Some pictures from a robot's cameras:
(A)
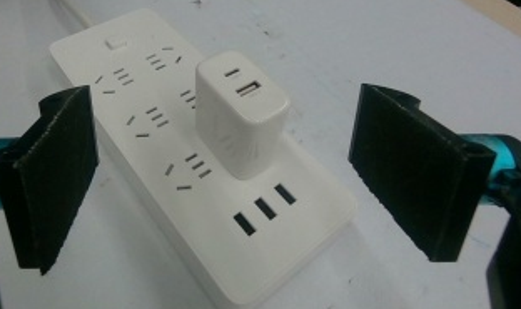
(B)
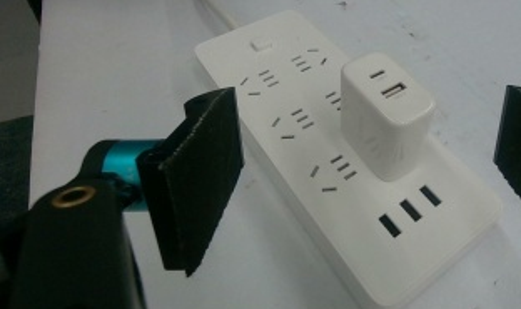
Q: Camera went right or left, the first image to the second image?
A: Left
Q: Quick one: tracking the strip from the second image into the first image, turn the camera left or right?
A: Left
